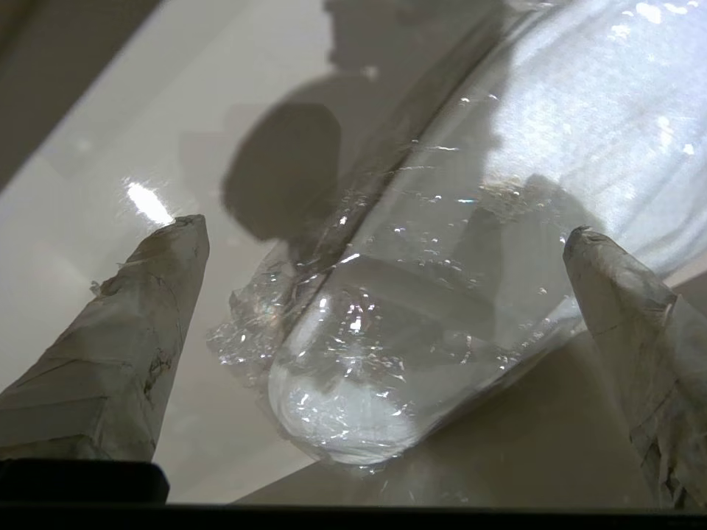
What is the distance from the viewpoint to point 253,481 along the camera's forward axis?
1.025 ft

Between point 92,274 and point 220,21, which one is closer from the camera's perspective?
point 220,21

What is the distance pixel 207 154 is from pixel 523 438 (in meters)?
0.194

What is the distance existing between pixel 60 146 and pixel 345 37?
0.119 metres

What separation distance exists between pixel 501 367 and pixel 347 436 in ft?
0.242

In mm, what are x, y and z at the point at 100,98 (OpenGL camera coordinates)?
(-93, 61, -172)

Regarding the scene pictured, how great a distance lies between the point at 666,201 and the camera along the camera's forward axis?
15.7cm

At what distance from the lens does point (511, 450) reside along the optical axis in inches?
9.04

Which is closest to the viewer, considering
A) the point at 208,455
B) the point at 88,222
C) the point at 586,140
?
the point at 586,140

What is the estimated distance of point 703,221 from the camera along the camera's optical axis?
0.162m

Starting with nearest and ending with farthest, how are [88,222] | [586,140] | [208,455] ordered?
[586,140] < [88,222] < [208,455]

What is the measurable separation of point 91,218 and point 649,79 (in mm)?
212

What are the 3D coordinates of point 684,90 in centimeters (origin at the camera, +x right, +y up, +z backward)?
(9.7, 5.1, -13.9)

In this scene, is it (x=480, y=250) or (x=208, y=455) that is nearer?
(x=480, y=250)

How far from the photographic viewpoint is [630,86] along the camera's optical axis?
13.9cm

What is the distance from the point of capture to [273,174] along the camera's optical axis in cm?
18.9

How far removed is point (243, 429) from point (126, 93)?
0.641 feet

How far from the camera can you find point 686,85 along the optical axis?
138 millimetres

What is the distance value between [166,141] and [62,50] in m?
0.044

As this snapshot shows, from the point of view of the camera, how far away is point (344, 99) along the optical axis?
171mm

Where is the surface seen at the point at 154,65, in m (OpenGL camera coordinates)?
(-0.071, 0.071, -0.166)

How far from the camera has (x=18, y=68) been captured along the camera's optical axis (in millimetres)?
166
